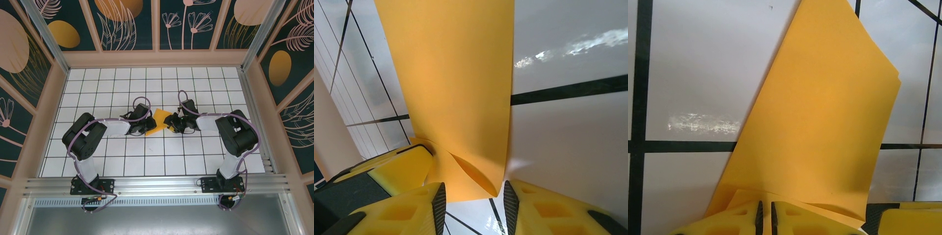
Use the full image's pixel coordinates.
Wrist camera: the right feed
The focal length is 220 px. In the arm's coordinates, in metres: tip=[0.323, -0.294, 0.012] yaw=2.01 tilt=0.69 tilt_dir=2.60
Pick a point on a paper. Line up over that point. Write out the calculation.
Paper: at (820, 118)
Going straight down, the gripper lands at: (764, 208)
Offset right in the image ≈ 0.034 m
Offset up in the image ≈ 0.038 m
Image right, in the arm's axes = (cos(yaw), sin(yaw)) = (cos(2.01), sin(2.01)) = (-0.425, 0.905)
Image up, in the arm's axes = (-sin(yaw), cos(yaw)) = (-0.905, -0.425)
Move = offset right · image right + offset up · image up = 0.034 · (-0.425, 0.905) + 0.038 · (-0.905, -0.425) = (-0.049, 0.015) m
Goal = tip + move = (0.323, -0.294) + (-0.049, 0.015) = (0.274, -0.279) m
Distance to move = √((-0.049)² + 0.015²) = 0.051 m
Lined up before the move (within 0.02 m)? 0.051 ≥ 0.02, so no
